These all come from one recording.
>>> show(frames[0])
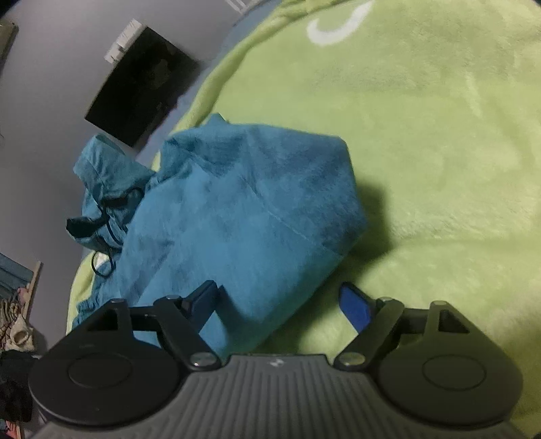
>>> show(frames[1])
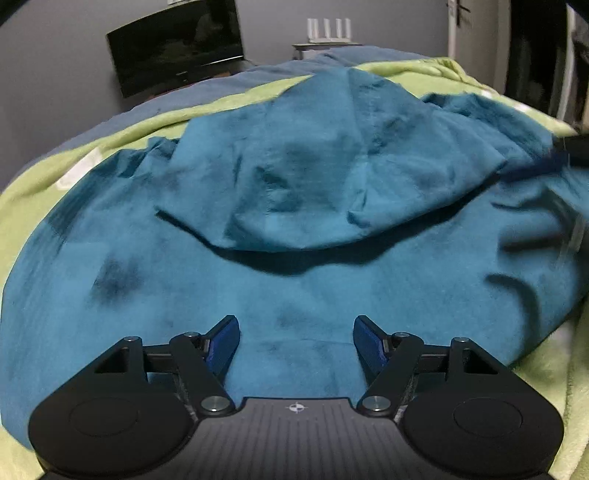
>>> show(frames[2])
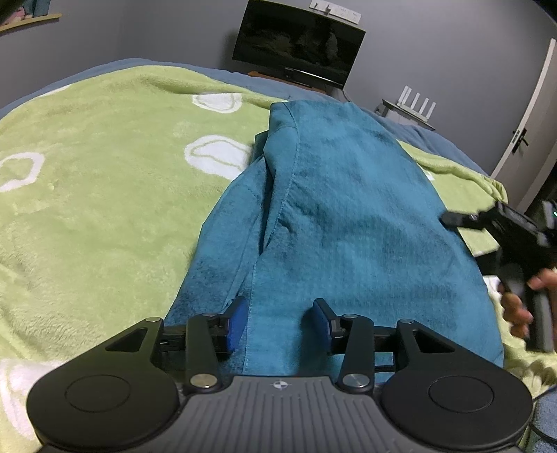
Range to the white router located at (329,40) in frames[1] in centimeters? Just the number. 138
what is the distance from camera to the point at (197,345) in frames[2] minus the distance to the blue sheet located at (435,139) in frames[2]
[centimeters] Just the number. -81
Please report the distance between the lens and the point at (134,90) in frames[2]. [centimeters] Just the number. 43
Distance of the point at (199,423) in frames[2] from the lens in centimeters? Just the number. 4
